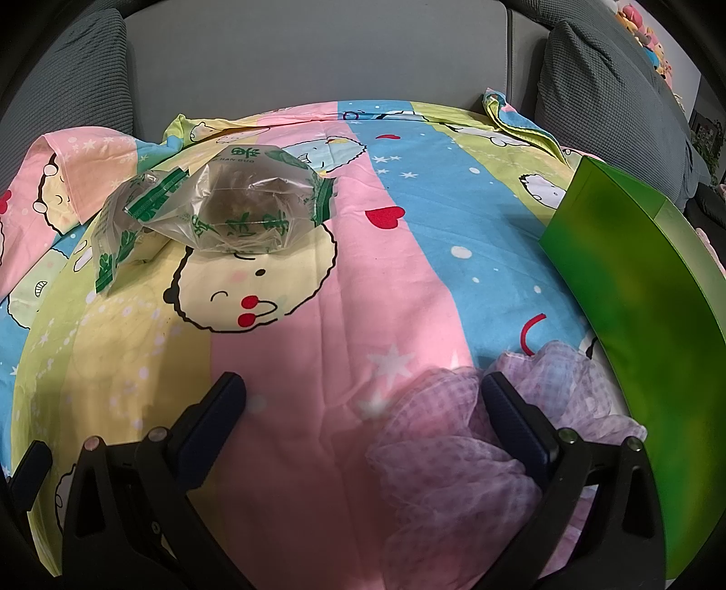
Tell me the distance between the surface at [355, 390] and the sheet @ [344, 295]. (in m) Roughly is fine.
0.05 meters
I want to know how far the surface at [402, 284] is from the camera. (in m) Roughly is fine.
0.14 meters
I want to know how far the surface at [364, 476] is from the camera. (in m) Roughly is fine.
0.08 meters
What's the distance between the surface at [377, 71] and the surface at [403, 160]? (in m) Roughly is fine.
0.28 meters
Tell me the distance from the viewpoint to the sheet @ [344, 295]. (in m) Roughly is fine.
0.14 meters
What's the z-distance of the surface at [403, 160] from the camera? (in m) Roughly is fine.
0.24 meters
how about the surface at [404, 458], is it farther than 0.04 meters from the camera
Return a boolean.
true
